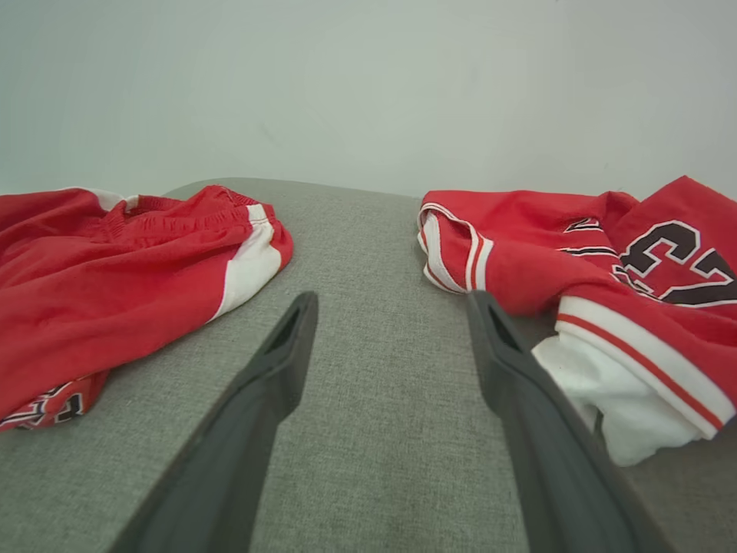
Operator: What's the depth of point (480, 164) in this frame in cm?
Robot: About 54.8 centimeters.
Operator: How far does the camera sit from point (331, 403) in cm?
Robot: About 18.8 centimeters.
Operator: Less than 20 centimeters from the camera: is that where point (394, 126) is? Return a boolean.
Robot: False
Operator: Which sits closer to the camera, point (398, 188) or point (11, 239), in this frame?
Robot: Point (11, 239).
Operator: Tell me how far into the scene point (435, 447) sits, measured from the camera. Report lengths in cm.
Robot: About 17.3 centimeters.
